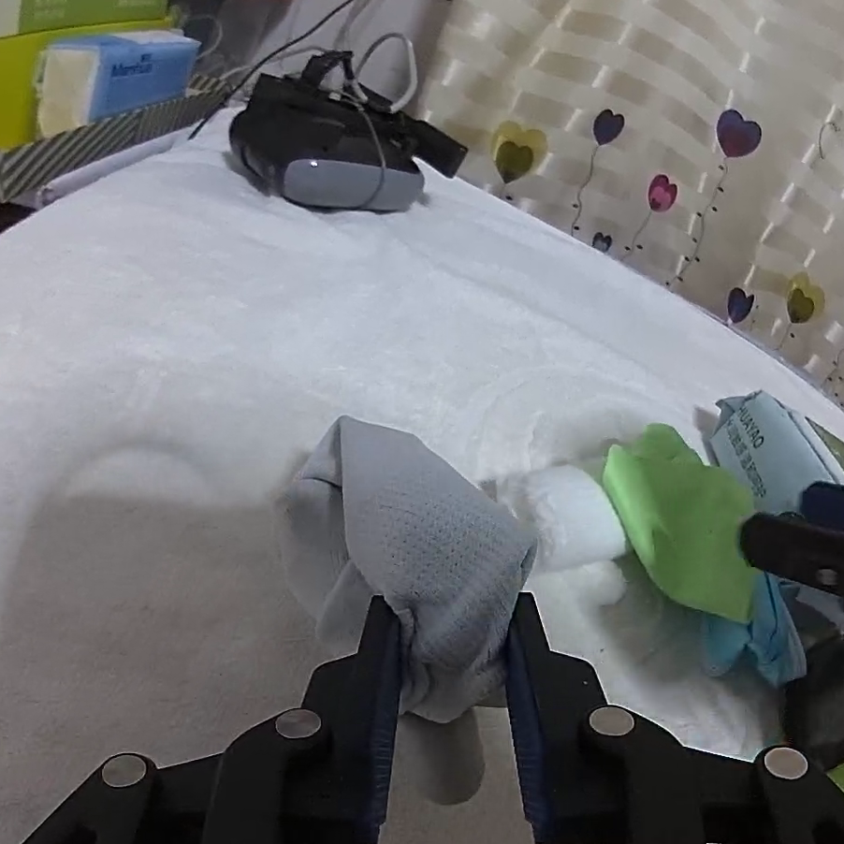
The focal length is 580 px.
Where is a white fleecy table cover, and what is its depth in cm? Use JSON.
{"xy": [94, 388], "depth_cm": 18.3}
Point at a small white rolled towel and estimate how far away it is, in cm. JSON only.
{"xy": [575, 515], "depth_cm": 20.3}
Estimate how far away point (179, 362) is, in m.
0.210
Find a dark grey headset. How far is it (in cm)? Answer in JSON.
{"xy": [327, 150], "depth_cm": 32.6}
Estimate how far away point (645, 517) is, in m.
0.213
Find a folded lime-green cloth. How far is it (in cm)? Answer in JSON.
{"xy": [683, 524], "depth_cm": 20.3}
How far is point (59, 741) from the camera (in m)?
0.106
